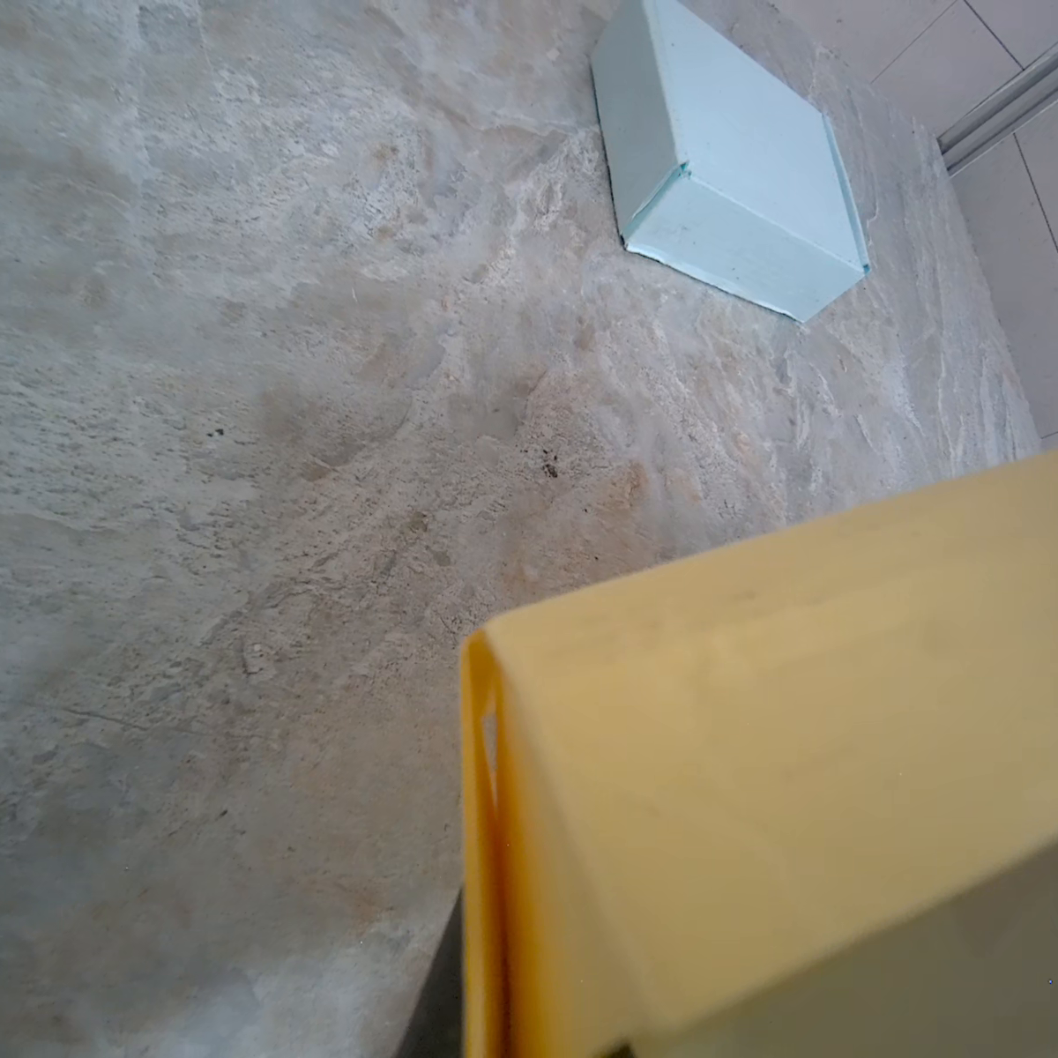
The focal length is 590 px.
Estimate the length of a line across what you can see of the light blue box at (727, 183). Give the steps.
Actual size ≈ 17.5 cm
Edge pixels: (593, 79), (855, 282)
Apparent size = √((855 - 593)² + (282 - 79)²) = 331 px
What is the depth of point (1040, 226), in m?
0.614
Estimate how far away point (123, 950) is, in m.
0.129
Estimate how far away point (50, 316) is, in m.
0.151
